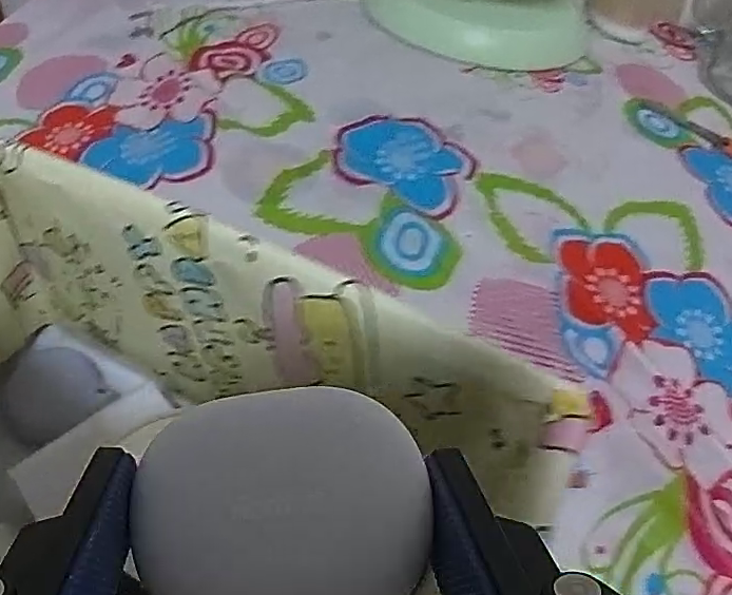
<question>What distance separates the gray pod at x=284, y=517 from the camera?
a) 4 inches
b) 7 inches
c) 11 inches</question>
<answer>a</answer>
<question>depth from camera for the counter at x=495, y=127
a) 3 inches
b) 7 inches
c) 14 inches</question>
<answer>c</answer>
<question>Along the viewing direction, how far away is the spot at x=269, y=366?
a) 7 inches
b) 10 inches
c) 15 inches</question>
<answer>a</answer>
